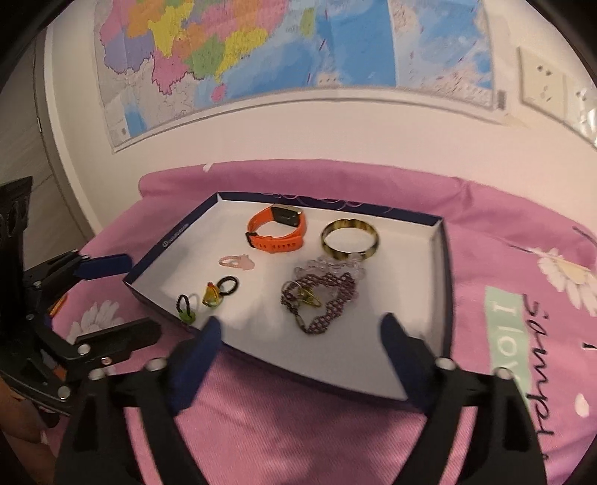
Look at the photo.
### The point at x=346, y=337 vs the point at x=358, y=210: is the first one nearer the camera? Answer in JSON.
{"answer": true}

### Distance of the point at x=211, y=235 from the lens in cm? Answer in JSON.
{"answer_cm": 27.9}

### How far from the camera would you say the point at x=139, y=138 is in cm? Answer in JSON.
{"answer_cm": 42.1}

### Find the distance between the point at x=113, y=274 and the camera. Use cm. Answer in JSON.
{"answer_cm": 15.7}

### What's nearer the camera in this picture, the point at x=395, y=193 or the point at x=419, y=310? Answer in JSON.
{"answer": "point at x=419, y=310"}

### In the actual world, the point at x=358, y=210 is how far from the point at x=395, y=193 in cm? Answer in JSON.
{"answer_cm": 8.5}

